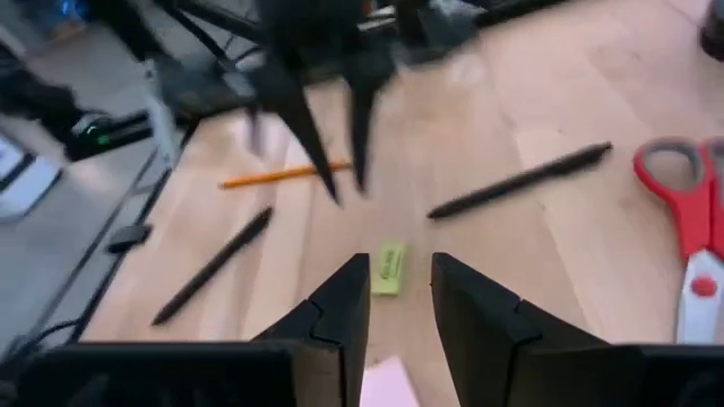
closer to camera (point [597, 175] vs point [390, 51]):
point [390, 51]
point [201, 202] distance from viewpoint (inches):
16.5
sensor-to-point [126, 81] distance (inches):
144.2
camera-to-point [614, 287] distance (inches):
8.3
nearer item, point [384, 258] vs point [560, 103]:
point [384, 258]
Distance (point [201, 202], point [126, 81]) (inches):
162.2
